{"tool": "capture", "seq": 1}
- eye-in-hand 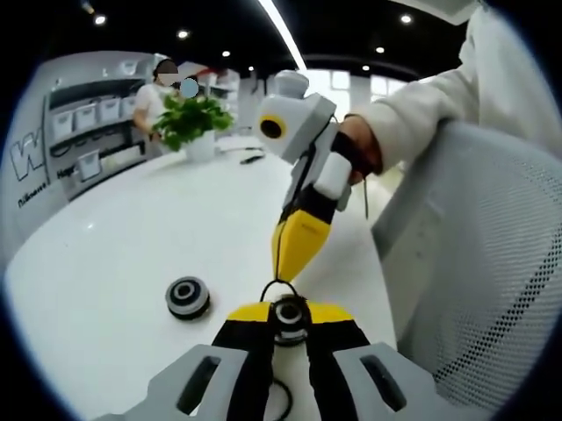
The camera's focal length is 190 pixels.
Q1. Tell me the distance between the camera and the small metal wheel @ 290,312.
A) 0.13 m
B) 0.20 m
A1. A

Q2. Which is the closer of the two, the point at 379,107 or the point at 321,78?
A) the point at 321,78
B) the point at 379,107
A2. B

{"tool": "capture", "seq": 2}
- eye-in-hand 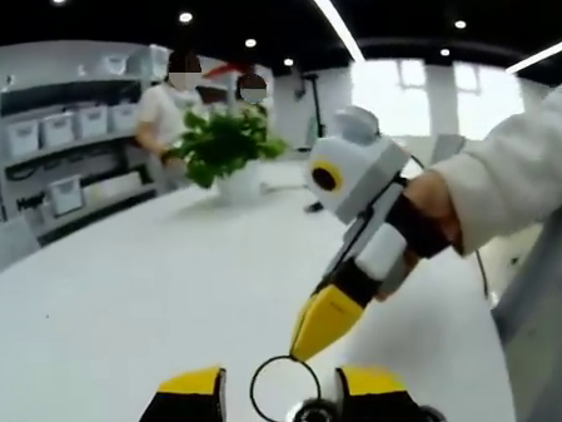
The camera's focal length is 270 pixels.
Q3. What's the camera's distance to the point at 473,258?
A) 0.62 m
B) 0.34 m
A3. B

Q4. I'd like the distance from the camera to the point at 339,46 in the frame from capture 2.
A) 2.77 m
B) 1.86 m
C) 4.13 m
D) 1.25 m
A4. C

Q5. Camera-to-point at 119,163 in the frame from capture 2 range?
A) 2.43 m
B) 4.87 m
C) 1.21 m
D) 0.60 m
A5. A

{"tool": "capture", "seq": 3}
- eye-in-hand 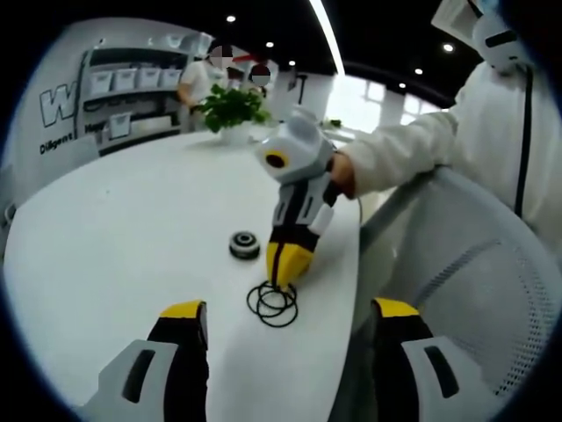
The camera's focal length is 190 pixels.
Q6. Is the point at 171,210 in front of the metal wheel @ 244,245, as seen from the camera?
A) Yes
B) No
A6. B

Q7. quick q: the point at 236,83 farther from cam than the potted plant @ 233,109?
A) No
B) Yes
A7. B

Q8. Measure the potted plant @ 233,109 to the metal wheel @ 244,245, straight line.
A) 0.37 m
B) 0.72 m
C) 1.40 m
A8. B

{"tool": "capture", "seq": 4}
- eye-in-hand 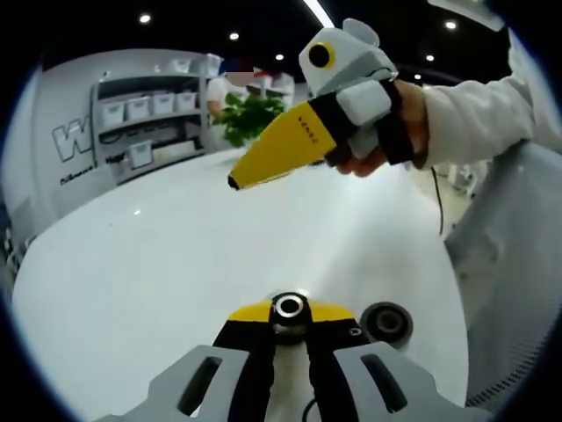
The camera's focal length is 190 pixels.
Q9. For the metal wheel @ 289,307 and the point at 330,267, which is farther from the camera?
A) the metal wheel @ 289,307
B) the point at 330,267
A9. B

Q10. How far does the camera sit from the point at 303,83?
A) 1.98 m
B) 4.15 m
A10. B

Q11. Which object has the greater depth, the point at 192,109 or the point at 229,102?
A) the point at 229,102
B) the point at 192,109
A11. B

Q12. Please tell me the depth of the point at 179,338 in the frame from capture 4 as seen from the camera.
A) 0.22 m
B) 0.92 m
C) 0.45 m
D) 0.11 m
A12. D

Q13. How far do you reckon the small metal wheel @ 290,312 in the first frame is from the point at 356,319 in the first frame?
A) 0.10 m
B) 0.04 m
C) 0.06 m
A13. C

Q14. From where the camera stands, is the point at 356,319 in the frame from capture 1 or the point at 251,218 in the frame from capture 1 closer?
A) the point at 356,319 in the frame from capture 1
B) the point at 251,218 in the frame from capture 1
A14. A

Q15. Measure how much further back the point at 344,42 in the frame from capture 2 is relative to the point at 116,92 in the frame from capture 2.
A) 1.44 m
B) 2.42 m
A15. A

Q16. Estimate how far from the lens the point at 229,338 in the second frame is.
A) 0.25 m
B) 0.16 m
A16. A

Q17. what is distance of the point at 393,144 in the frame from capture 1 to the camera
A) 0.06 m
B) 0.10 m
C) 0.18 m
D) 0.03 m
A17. C

